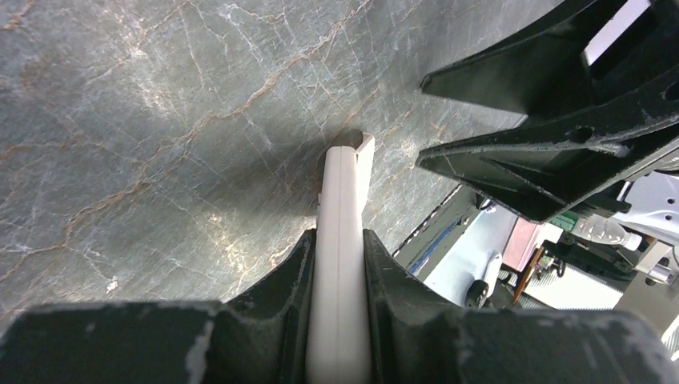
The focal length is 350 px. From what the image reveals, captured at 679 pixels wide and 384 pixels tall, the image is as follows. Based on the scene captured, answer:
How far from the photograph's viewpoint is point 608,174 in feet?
0.522

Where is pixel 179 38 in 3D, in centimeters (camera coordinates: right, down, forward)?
(-5.2, -4.9, 10.8)

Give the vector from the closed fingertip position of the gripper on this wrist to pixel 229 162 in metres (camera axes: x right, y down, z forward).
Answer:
(-0.046, -0.031, -0.007)

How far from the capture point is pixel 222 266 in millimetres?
165

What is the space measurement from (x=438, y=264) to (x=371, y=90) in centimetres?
32.7

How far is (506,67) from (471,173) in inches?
2.81

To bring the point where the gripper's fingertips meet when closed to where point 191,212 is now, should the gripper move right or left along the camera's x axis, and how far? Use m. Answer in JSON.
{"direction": "left", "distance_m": 0.060}

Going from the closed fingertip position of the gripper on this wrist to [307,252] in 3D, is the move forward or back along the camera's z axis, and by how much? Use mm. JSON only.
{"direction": "back", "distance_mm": 40}

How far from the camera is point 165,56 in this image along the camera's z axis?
0.352ft

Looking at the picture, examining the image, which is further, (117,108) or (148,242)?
(148,242)

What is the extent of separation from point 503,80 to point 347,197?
0.145 metres

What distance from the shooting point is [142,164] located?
116mm

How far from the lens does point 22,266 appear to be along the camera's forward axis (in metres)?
0.102

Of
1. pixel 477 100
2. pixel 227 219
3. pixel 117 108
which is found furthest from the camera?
pixel 477 100

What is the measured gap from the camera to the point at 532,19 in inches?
13.83

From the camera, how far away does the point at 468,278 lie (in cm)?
68.1

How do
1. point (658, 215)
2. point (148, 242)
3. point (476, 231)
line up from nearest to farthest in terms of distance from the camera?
point (148, 242) < point (658, 215) < point (476, 231)

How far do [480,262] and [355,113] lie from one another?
626 mm

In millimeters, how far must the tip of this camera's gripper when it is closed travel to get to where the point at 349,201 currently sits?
20

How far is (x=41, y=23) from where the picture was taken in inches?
3.30

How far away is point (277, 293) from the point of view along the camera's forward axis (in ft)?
0.267

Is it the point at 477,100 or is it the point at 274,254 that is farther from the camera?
the point at 477,100

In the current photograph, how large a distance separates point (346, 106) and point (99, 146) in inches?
4.50

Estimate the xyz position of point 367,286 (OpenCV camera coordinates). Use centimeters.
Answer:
(0.5, 2.3, 8.5)

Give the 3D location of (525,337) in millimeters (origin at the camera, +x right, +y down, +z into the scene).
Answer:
(17, 14, 32)

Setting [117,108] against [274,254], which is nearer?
[117,108]

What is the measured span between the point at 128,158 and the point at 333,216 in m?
0.071
